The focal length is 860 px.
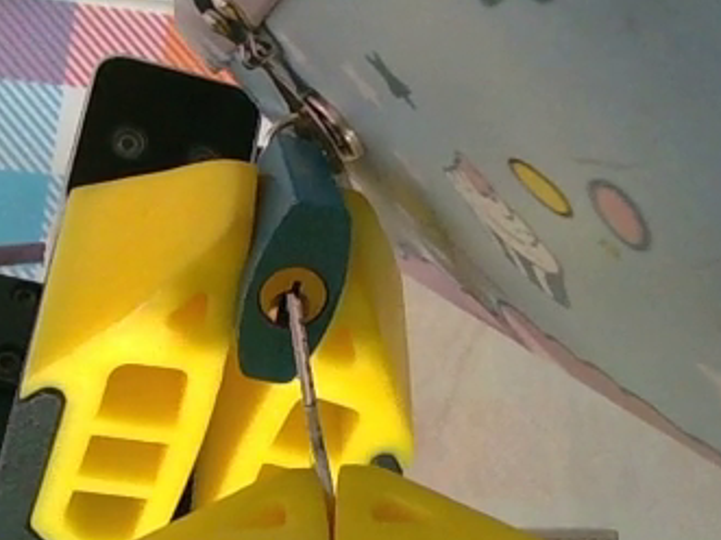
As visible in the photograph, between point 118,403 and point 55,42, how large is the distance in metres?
0.75

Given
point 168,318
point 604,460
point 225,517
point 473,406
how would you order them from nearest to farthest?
point 225,517
point 168,318
point 604,460
point 473,406

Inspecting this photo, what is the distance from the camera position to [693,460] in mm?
229

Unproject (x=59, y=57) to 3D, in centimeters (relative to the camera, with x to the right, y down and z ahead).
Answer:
(-28.5, -20.1, 78.3)

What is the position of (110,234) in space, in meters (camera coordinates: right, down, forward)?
(-0.034, -0.005, 0.116)

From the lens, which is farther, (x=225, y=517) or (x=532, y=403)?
(x=532, y=403)

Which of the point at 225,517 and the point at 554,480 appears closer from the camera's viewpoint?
the point at 225,517

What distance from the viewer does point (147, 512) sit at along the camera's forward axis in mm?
125

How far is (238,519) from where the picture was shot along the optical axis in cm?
8.1

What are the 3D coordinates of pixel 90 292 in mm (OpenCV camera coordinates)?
(-36, 3, 112)

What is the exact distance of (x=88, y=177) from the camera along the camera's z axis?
0.19 meters

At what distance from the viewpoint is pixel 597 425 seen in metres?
0.28

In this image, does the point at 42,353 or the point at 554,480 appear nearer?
the point at 42,353

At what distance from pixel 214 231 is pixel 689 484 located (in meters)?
0.17

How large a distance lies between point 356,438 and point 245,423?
1.6 cm

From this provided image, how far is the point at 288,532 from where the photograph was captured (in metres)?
0.08

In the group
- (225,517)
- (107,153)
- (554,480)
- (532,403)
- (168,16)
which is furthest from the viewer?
(168,16)

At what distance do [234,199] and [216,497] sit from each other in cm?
4.6

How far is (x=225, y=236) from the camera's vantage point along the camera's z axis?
10.6cm

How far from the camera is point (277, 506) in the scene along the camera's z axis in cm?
8.4

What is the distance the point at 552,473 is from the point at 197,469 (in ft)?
0.67

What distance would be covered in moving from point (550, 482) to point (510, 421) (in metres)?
0.04

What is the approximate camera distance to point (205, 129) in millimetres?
204
